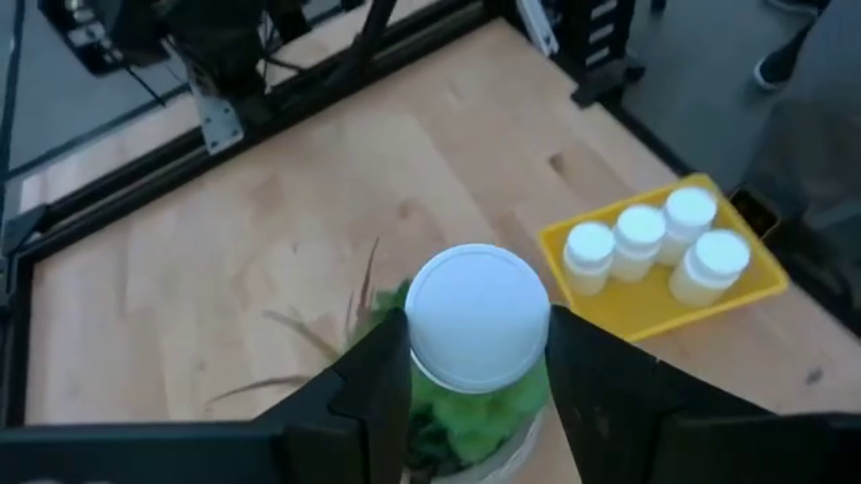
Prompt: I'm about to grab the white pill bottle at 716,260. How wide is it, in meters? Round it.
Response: ~0.04 m

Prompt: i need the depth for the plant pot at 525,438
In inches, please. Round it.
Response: ~10 in

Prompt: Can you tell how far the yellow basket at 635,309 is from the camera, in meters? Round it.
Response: ~0.38 m

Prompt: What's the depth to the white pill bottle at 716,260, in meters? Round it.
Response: ~0.32 m

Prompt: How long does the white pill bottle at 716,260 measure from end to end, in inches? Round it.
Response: ~3 in

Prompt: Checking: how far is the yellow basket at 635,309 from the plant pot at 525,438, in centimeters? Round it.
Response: ~19 cm

